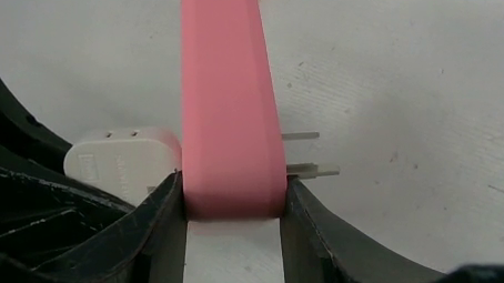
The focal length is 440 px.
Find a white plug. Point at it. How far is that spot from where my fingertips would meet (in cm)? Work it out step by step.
Where the fingertips would meet: at (235, 185), depth ≈ 14.9 cm
White plug: at (126, 163), depth ≈ 20.8 cm
Forward = object depth - fingertip depth = 20.8 - 14.9 = 5.9 cm
Right of the fingertips ≈ -5.3 cm
Down from the fingertips ≈ -0.3 cm
Straight-line distance = √(forward² + right² + down²) = √(5.9² + (-5.3)² + (-0.3)²) = 7.9 cm
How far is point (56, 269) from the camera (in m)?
0.072
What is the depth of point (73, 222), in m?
0.207
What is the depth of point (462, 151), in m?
0.273
